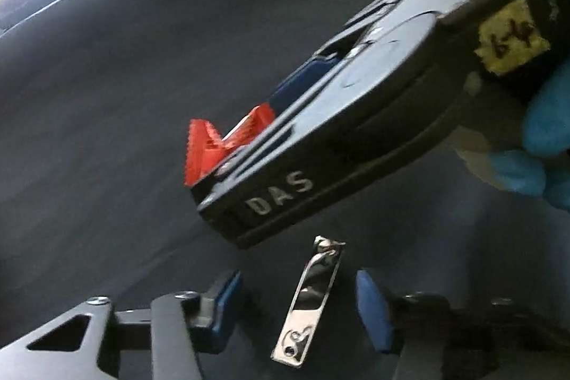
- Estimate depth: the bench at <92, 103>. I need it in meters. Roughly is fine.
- Approx. 0.24 meters
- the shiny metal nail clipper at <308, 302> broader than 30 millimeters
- Nope
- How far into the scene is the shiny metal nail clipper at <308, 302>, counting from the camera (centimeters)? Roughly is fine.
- Approx. 16 centimeters
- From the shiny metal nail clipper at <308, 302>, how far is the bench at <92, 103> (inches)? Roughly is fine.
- Approx. 8 inches
